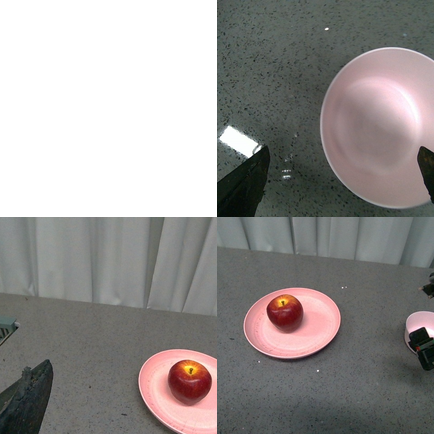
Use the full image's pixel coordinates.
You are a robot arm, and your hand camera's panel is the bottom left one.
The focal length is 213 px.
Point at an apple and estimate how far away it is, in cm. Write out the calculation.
Position in the image: (190, 381)
Edges: (173, 365), (204, 397)
Size in pixels = sqrt((204 - 173)^2 + (397 - 365)^2) = 45 px
True size: about 7.9 cm
Distance = focal length * true size / size in pixels = 213 * 7.9 / 45 = 37.4 cm
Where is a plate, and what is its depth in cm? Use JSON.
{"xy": [157, 391], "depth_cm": 44.2}
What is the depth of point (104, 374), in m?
0.486
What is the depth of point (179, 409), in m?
0.412
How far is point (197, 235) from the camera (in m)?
0.619
